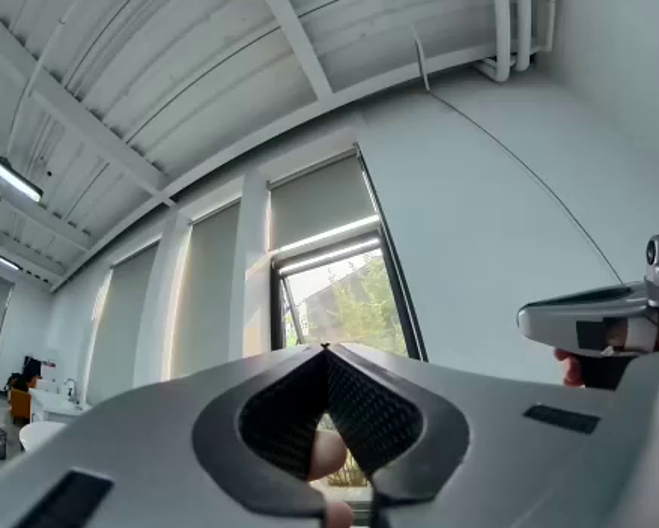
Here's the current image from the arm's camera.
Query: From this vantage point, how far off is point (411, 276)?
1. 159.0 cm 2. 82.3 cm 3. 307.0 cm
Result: 2
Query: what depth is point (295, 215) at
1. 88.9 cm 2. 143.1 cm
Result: 2
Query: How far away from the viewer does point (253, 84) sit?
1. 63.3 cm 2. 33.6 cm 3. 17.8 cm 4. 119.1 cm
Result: 4
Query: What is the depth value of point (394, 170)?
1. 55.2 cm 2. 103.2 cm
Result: 2
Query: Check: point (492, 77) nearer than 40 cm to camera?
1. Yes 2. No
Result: 2
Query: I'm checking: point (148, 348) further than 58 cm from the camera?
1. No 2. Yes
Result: 2
